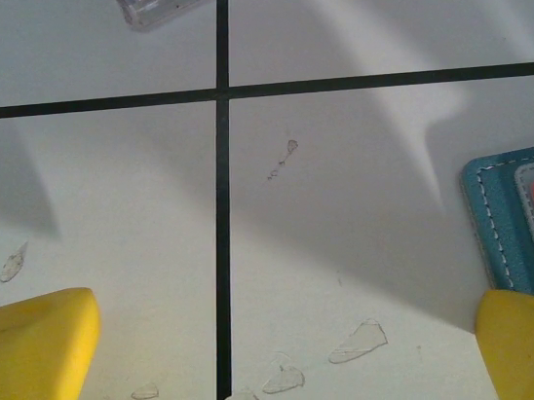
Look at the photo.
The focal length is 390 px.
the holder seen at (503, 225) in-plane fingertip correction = 5.4cm right; 1.7cm up
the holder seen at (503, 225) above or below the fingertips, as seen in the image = above
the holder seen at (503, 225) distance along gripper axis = 1.1cm
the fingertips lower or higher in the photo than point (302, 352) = higher
